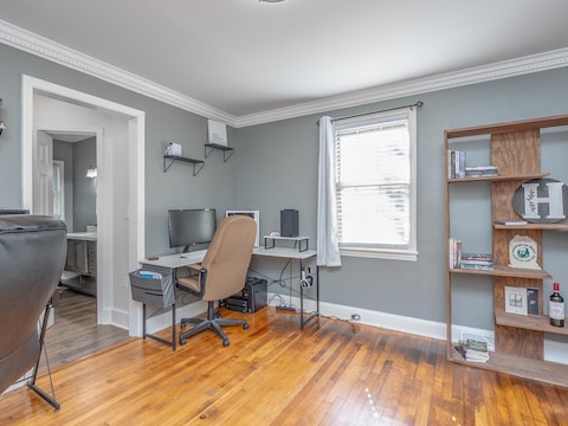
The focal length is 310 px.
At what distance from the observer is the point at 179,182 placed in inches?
131

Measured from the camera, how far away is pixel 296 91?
3.19 meters

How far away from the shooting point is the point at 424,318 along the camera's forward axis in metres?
3.00

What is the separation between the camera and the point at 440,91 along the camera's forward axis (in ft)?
9.57

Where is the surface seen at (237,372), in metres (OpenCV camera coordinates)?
(-0.36, 1.18, 2.26)

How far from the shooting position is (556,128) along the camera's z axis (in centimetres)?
249

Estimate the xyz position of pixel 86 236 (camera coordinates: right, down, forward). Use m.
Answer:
(-2.72, 0.31, 4.05)

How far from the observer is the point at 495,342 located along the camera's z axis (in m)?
2.63

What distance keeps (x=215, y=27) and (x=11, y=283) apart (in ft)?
6.20

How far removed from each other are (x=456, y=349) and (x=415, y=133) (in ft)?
6.43

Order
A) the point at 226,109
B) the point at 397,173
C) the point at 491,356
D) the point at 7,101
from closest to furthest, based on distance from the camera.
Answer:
1. the point at 7,101
2. the point at 491,356
3. the point at 397,173
4. the point at 226,109

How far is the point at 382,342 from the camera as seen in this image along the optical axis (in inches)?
112

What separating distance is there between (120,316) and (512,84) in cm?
428

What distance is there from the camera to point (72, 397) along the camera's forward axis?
1905 millimetres

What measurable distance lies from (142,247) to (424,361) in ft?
8.76

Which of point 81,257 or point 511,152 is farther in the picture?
point 81,257

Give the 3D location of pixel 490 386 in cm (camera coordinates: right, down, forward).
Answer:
(140, 118, 218)

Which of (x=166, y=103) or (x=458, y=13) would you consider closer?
(x=458, y=13)

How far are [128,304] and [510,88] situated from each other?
406cm

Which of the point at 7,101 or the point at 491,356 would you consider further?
the point at 491,356

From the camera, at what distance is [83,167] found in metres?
4.83

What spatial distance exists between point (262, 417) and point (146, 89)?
9.52 ft

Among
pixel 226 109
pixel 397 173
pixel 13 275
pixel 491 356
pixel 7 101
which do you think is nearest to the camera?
pixel 13 275
